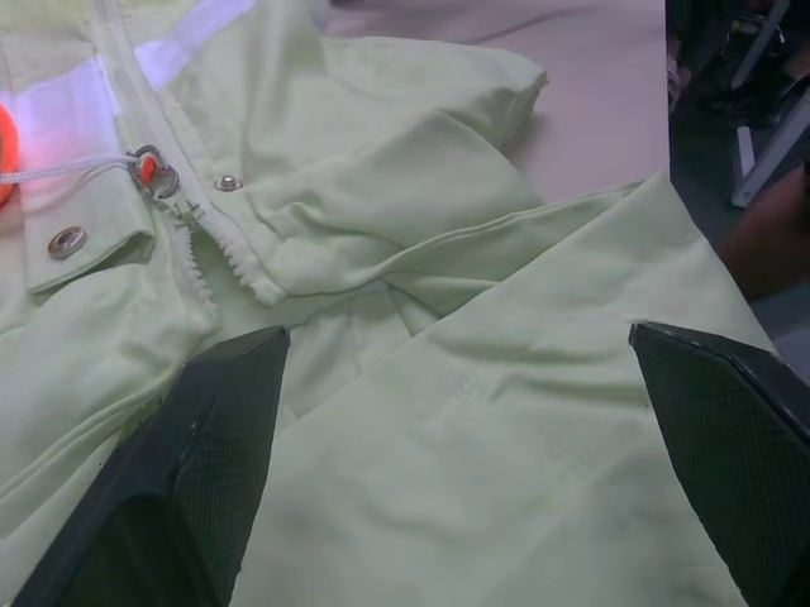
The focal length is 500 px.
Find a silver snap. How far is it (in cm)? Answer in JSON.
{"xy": [67, 242], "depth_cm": 16.2}
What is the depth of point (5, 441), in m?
0.109
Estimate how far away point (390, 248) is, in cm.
15.7
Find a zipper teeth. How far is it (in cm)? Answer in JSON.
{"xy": [238, 262], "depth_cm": 14.8}
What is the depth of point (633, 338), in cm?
10.3
